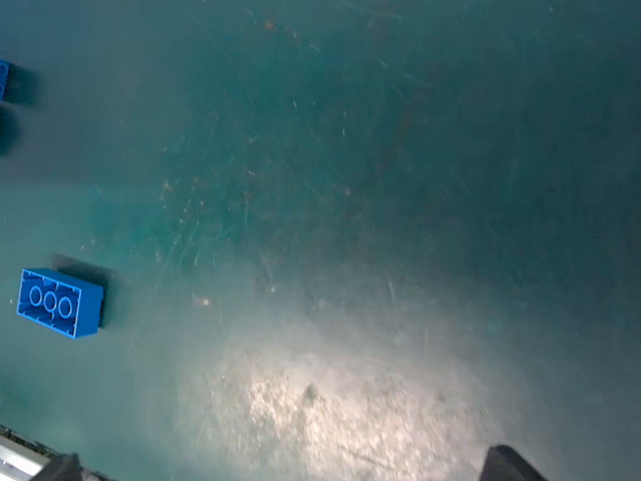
The z-distance from the camera to the spot at pixel column 9, row 185 is 0.33 meters.
Seen from the camera, of the spot at pixel column 140, row 160 and the green mat at column 445, row 142 the further one is the spot at pixel column 140, row 160.
The distance from the spot at pixel column 531, row 90 to the green mat at column 445, row 142 is 0.04 meters.
The picture puts the spot at pixel column 44, row 427 at a depth of 0.31 meters.
From the lens, the spot at pixel column 236, row 195 is about 0.26 meters away.
